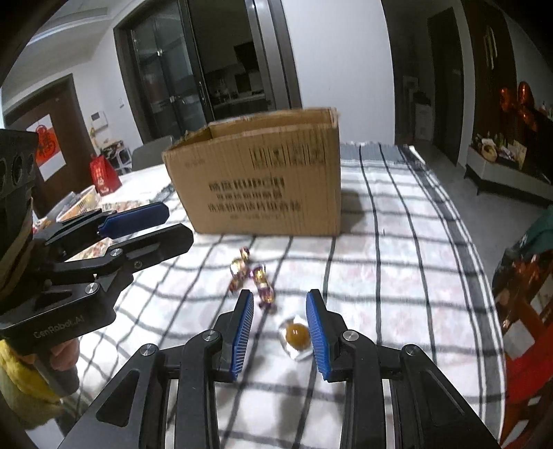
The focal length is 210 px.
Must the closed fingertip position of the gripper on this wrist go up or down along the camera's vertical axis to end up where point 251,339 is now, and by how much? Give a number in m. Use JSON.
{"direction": "down", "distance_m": 0.066}

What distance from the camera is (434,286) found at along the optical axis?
7.66 inches

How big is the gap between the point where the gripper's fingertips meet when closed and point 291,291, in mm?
108

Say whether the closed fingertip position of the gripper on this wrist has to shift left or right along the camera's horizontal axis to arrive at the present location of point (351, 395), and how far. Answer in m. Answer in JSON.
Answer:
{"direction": "right", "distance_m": 0.022}

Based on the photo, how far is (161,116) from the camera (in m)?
1.527

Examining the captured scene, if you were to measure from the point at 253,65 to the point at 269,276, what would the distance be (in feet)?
12.775

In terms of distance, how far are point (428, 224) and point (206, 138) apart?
1.320 ft

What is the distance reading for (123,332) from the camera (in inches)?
8.41

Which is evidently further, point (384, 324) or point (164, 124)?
point (164, 124)

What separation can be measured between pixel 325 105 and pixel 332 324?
1370 millimetres

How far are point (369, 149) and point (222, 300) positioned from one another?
0.523m

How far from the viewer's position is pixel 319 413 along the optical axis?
0.131m

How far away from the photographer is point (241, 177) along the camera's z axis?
246 mm

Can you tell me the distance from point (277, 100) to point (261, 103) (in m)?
1.947

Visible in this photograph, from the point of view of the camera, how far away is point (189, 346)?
6.9 cm

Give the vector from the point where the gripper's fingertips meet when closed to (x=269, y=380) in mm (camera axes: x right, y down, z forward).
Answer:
(-11, 93, 33)

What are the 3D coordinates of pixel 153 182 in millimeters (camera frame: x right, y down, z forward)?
(-447, -197, 643)

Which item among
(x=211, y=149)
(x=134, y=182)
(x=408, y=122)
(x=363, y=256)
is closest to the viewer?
(x=211, y=149)

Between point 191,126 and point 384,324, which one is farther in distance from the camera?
point 191,126

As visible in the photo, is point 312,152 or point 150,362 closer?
point 150,362

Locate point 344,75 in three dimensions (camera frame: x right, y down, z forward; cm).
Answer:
(38.2, -95.9, 94.7)

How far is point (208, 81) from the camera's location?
293.6 cm

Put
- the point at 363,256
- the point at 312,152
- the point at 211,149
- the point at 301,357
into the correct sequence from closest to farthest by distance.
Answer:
the point at 301,357 < the point at 312,152 < the point at 211,149 < the point at 363,256

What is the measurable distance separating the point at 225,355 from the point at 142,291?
0.274 metres

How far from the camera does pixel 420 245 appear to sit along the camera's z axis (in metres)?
0.242

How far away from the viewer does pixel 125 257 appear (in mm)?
85

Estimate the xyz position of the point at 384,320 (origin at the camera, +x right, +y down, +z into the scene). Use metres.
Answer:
(0.105, 0.083, 0.184)
